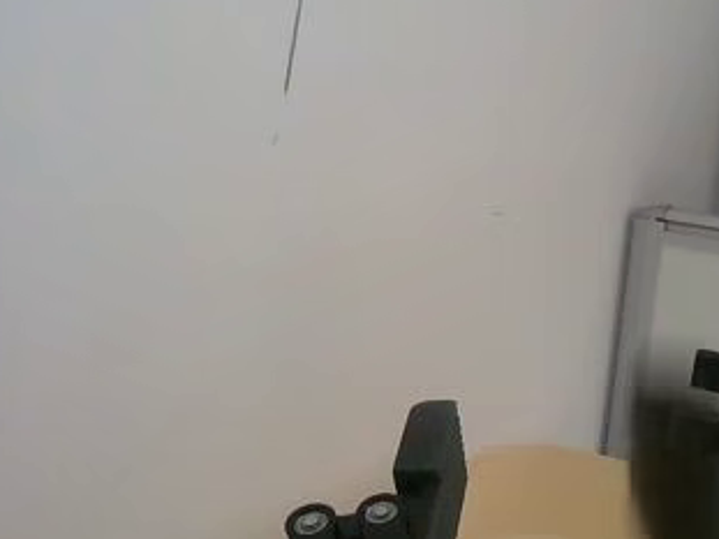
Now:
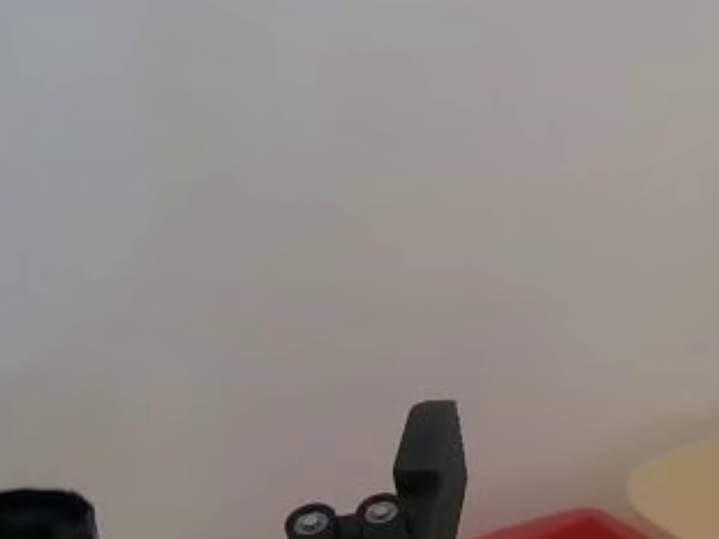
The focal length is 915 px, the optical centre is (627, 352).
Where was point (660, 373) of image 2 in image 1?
[186, 498]
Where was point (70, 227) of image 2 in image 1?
out of view
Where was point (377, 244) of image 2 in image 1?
out of view
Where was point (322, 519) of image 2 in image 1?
on the gripper
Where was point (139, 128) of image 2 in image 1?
out of view
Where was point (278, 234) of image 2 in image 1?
out of view
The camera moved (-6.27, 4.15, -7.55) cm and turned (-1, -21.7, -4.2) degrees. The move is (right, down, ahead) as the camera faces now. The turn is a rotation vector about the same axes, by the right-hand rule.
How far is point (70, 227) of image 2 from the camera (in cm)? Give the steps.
In image 1: out of view, so can't triangulate
Depth by eye ≈ 31.5 cm
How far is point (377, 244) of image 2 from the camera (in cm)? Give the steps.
In image 1: out of view, so can't triangulate
Depth by eye ≈ 40.8 cm
